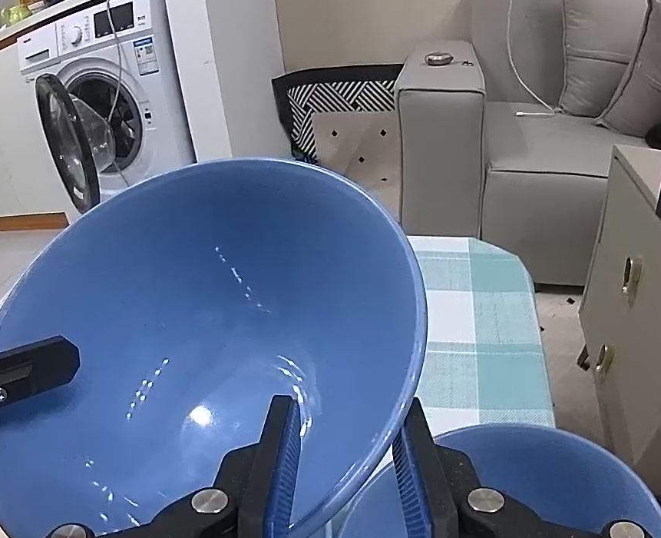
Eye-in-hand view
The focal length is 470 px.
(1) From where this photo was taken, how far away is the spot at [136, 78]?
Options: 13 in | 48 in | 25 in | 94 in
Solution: 48 in
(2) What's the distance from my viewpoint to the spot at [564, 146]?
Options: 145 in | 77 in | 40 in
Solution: 40 in
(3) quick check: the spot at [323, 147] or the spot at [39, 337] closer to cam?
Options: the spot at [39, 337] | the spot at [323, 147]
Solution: the spot at [39, 337]
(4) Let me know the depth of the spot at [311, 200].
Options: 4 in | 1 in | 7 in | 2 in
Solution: 7 in
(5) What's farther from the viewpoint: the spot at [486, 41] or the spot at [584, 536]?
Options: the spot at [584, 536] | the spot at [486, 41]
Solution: the spot at [486, 41]
